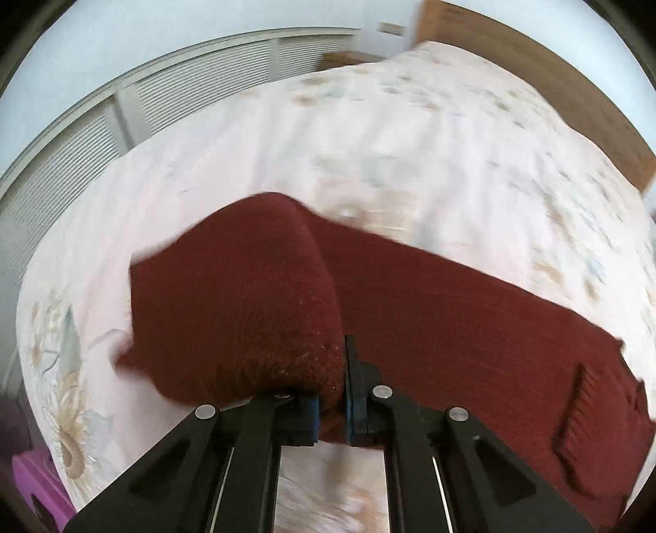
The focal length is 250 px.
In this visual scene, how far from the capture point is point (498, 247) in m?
0.277

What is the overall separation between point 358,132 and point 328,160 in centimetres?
11.0

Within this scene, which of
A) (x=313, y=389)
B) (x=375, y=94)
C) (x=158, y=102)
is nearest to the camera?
(x=313, y=389)

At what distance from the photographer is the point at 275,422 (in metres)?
0.069

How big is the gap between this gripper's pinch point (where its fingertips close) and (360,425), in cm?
6.5

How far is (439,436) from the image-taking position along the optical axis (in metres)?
0.064

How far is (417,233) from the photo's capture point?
0.896 ft

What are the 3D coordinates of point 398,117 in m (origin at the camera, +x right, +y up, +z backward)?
(0.145, 0.335, -0.441)

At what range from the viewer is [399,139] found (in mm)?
385

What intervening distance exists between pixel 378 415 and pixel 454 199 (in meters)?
0.331

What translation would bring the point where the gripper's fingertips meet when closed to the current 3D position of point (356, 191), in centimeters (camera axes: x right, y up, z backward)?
(3.4, 14.1, -17.0)

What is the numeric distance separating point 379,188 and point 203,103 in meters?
1.073

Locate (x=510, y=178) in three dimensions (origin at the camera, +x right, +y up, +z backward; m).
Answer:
(0.360, 0.195, -0.381)

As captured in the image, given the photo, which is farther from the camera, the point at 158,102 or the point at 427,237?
the point at 158,102

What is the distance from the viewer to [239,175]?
293 mm

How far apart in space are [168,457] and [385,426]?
0.217ft

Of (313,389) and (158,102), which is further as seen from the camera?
(158,102)

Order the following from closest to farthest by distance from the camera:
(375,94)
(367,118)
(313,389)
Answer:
(313,389), (367,118), (375,94)

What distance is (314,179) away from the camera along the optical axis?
304 millimetres

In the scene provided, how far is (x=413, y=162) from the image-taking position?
349 mm

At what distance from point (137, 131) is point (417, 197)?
1.056m

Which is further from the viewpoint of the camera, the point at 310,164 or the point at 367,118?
the point at 367,118

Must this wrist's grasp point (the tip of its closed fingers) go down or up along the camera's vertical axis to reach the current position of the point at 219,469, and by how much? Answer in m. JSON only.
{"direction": "down", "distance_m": 0.024}

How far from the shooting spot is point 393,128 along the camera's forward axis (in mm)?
406

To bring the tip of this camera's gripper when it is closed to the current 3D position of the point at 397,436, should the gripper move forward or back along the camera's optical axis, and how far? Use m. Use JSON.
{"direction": "back", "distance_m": 0.072}

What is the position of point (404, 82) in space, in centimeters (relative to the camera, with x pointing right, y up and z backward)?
(24.8, 63.9, -62.1)

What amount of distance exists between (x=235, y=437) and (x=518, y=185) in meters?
0.563
